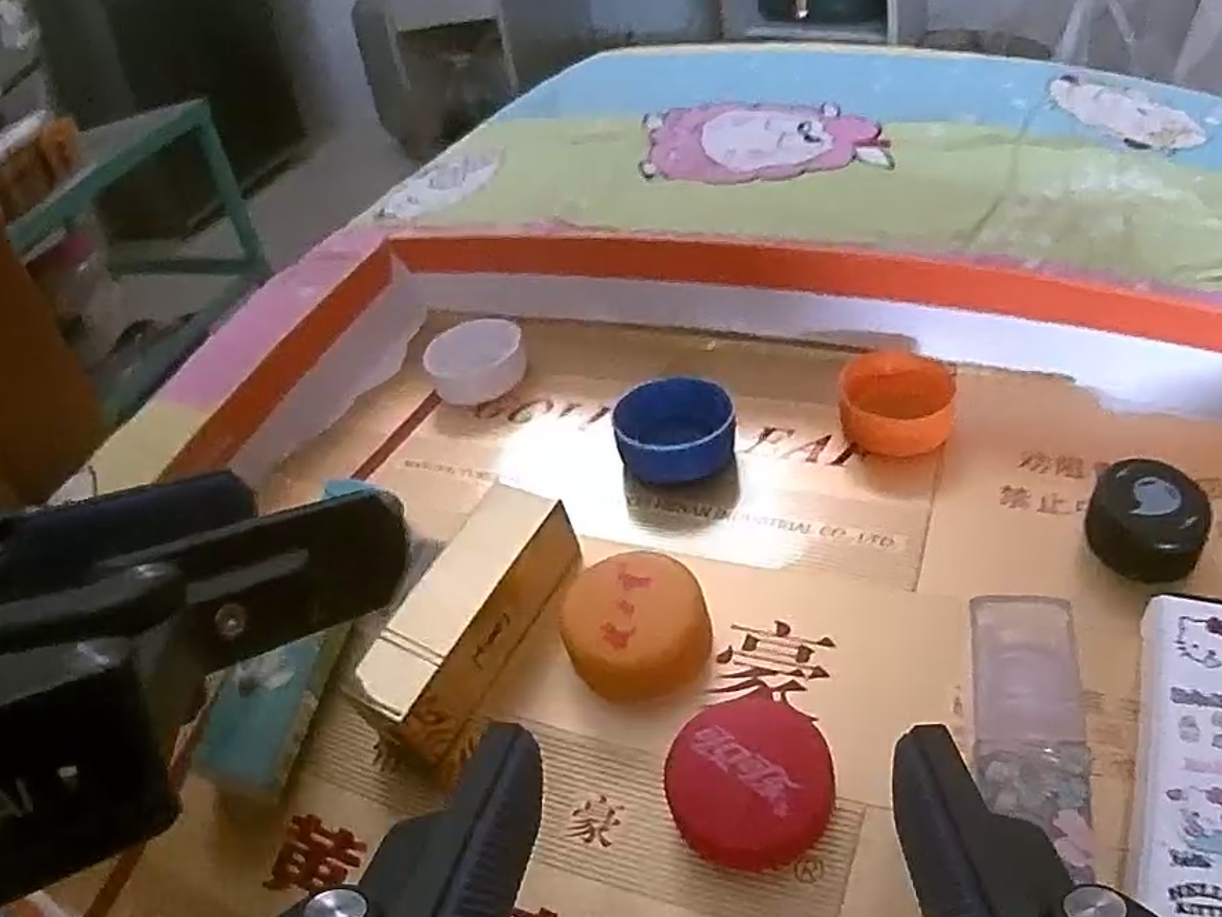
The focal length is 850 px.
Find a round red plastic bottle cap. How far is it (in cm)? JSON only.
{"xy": [748, 789], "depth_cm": 13.8}
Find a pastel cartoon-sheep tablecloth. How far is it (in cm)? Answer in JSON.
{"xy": [1017, 186], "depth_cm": 31.5}
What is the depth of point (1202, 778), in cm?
12.9
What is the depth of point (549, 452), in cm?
22.2
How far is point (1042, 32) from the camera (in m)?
1.57
